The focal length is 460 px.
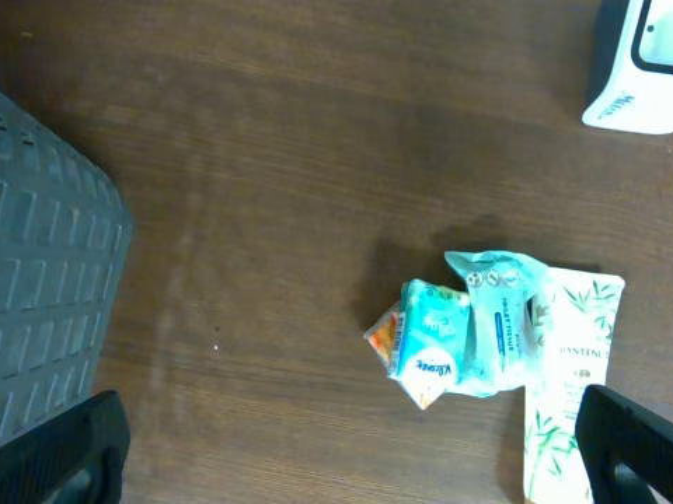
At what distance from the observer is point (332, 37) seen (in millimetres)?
410

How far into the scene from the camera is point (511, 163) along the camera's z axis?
396 millimetres

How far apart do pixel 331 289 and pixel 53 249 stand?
0.203 metres

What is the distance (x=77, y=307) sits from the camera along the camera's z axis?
0.321 m

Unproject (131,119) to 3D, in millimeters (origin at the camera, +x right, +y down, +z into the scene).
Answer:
(-180, -116, 406)

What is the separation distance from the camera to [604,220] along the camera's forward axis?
1.281 ft

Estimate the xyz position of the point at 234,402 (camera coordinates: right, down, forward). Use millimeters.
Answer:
(-85, 126, 384)

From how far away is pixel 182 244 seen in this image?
0.396 m

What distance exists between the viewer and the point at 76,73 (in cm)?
41.0

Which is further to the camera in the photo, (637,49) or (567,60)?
(567,60)

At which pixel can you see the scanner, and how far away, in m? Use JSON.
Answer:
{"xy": [665, 56], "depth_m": 0.333}

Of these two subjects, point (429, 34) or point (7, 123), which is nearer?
point (7, 123)

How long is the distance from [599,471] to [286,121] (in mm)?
369

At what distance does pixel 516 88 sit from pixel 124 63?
0.352m

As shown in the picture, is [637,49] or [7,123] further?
[637,49]

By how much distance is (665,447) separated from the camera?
2.66 inches

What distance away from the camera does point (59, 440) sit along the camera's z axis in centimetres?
7.7

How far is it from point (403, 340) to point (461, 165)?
0.548 ft
